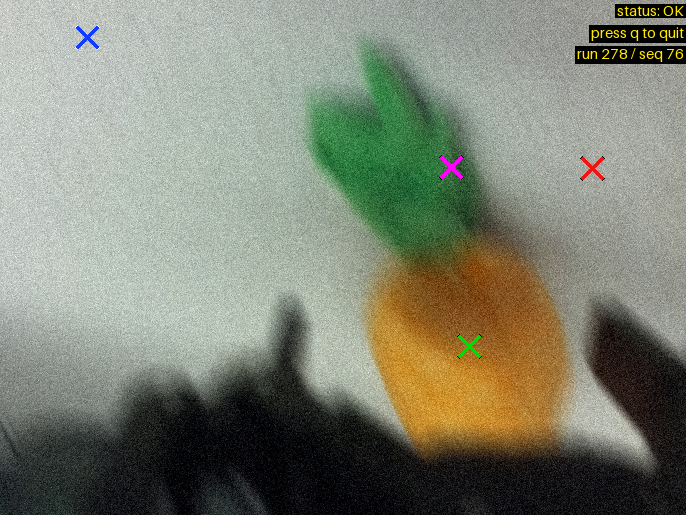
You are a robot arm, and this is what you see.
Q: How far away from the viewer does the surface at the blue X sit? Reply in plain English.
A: The surface at the blue X sits about 21.1 cm away.
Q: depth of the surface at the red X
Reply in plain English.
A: It's roughly 20.8 cm from the lens.
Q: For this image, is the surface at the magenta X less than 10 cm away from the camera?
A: Nope
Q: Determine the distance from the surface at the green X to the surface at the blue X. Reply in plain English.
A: They're about 19.1 cm apart.
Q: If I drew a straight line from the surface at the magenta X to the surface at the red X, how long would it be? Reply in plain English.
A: That's roughly 5.6 cm.
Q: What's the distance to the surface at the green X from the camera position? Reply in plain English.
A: That's 18.2 cm.
